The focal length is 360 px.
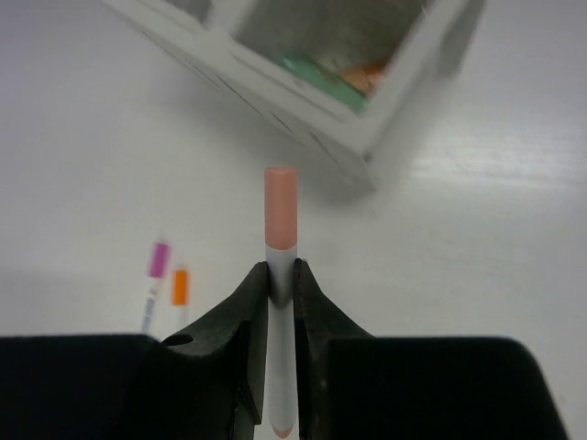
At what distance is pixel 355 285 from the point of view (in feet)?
0.904

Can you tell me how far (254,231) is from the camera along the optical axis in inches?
11.72

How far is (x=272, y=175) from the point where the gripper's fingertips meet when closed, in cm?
4.4

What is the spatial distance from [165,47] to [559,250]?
27.5cm

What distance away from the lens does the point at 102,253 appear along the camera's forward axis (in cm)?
33.7

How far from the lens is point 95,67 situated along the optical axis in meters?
0.341

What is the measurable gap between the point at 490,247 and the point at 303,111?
0.582ft

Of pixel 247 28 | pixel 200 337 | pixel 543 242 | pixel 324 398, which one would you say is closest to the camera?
pixel 324 398

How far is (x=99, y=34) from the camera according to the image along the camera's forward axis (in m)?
0.340

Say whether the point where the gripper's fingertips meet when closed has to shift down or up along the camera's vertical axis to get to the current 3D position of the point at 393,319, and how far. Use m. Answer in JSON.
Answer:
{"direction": "down", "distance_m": 0.052}

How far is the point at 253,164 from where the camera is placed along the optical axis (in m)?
0.298

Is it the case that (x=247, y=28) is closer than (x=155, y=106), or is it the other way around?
(x=247, y=28)

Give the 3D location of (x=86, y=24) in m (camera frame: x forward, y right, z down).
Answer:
(0.345, -0.201, -0.191)

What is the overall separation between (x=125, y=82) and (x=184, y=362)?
0.359 metres

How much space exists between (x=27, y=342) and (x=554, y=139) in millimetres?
297

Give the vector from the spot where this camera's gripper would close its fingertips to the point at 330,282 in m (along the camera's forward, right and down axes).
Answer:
(0.131, 0.033, 0.027)

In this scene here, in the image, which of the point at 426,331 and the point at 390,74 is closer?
the point at 390,74

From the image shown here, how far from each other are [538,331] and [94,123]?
1.328 ft

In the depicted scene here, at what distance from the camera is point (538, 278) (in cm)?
24.3

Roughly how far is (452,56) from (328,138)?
0.156m

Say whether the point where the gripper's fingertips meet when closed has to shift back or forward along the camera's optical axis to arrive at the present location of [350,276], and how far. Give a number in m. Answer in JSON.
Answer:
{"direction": "forward", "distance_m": 0.127}

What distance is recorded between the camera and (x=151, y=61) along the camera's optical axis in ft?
1.066

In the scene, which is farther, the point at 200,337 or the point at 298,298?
the point at 298,298

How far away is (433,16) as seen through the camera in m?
0.152

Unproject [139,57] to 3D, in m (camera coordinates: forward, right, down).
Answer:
(0.328, -0.142, -0.151)

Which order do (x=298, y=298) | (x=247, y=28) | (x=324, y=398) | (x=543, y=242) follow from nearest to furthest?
(x=324, y=398) < (x=298, y=298) < (x=247, y=28) < (x=543, y=242)

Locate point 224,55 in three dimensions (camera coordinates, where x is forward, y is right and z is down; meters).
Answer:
(0.164, -0.032, -0.076)
